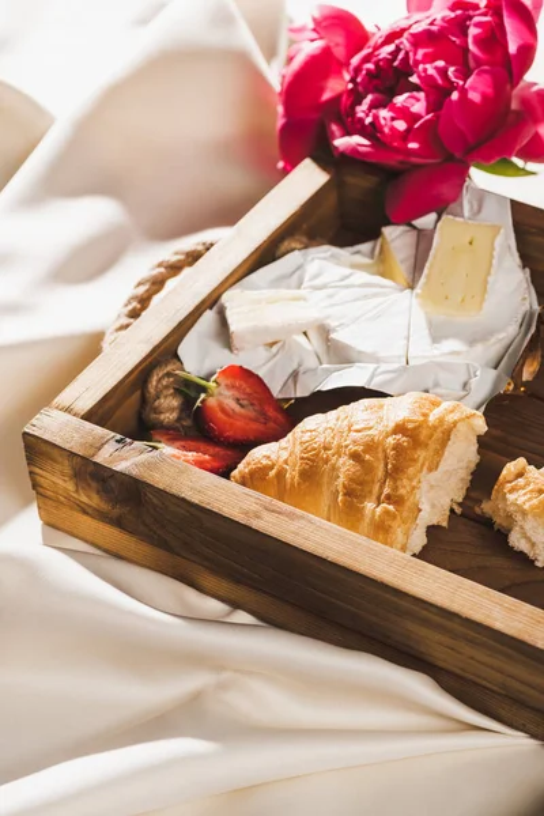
> What is the depth value of the cheese wedge @ <459, 267>?
~70.8 cm
> How wide does the hand have to open to take the halved strawberry @ <240, 408>?
~3.0 cm
> How much length does the halved strawberry @ <240, 408> have?
~4.9 cm
> In this image, is the croissant @ <373, 467> narrower than 3 cm? Answer yes or no.
no
> length the croissant @ <373, 467> please
~9.1 cm
